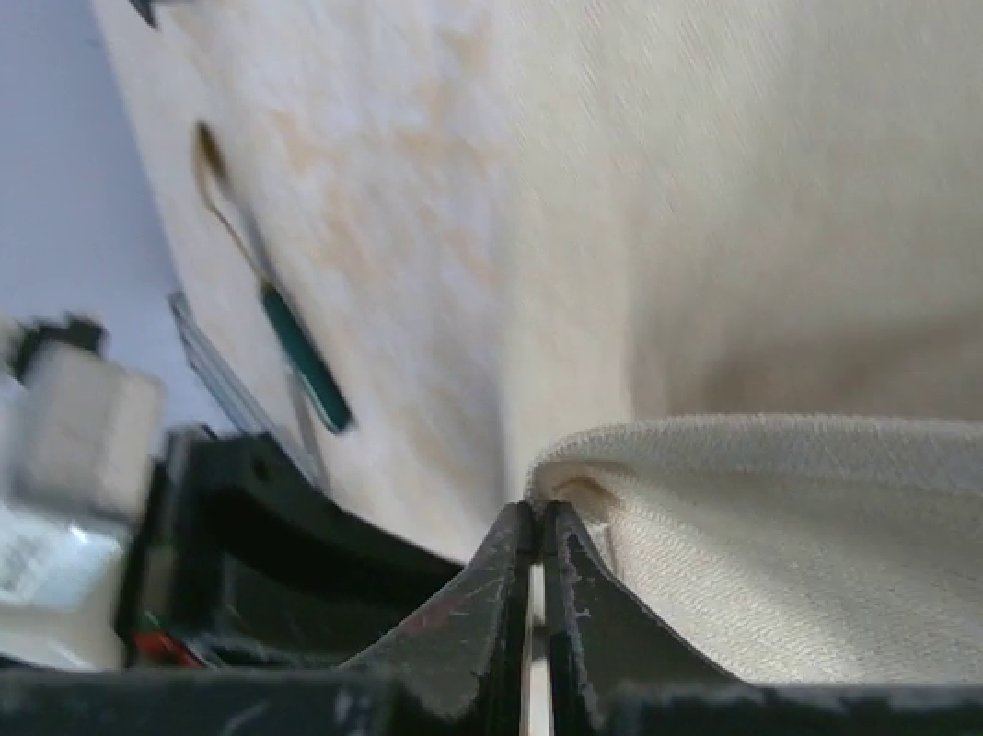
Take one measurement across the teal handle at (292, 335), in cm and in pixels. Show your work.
Physical span ~ 8.6 cm
Edges: (265, 284), (343, 430)
Span in pixels = sqrt((343 - 265)**2 + (430 - 284)**2) = 166 px
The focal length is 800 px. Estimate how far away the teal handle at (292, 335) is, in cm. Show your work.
Depth = focal length * physical span / span in pixels = 800 * 8.6 / 166 = 41.4 cm
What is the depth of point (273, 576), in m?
0.221
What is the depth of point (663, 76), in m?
0.147
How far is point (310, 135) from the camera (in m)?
0.300
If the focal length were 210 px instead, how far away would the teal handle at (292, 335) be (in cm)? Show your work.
Depth = focal length * physical span / span in pixels = 210 * 8.6 / 166 = 10.9 cm
